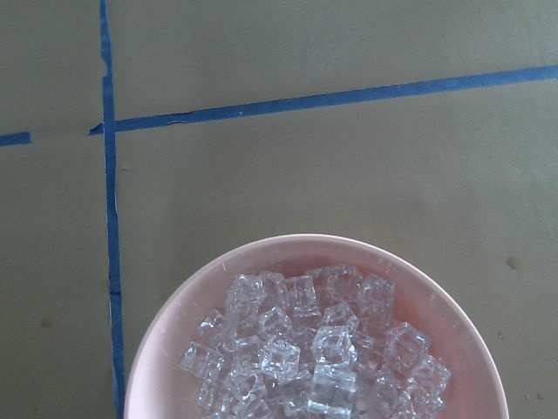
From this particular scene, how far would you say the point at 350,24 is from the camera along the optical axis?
1.088ft

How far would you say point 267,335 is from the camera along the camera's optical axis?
0.27 metres

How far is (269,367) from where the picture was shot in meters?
0.26

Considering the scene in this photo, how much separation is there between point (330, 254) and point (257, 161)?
11.7 centimetres

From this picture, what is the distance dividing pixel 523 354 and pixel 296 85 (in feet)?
0.88

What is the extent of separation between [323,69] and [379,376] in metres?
0.24

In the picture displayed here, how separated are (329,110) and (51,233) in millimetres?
255

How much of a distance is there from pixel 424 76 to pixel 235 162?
0.17 metres

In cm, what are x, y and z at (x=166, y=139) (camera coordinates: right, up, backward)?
(-9.6, 5.8, -34.0)

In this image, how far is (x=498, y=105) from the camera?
0.31 m

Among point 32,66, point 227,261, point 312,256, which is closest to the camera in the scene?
point 227,261

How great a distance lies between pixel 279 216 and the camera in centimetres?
32.4

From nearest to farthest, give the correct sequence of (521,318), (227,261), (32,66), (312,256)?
(227,261)
(312,256)
(521,318)
(32,66)

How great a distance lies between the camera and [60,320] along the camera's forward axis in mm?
335

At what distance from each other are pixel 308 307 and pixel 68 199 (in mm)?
225

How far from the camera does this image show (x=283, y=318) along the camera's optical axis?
0.891 feet

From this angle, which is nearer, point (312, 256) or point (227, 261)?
point (227, 261)

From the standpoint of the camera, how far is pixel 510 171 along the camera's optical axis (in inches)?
12.16

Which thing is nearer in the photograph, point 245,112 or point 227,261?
point 227,261

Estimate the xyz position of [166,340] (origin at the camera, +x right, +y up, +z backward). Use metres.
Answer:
(-0.069, -0.080, -0.246)

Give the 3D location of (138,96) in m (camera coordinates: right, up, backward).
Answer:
(-0.122, 0.096, -0.345)

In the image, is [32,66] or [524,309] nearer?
[524,309]

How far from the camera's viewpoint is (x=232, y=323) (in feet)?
0.90
